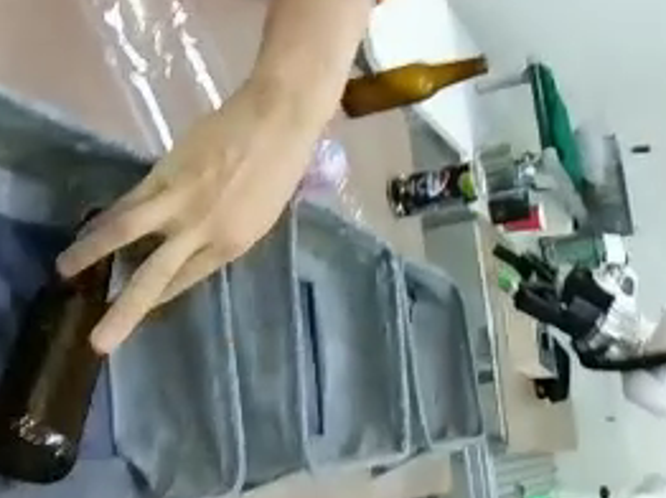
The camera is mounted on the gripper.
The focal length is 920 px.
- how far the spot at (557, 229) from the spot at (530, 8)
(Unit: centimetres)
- Somewhere around 87.3 cm.
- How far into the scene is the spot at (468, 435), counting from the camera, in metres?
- It's 1.202 m away.
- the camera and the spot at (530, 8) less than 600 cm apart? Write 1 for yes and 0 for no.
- 1
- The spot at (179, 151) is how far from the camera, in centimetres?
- The spot at (179, 151) sits about 52.4 cm away.
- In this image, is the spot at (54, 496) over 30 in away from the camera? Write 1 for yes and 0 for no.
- 0
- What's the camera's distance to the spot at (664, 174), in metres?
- It's about 3.505 m away.
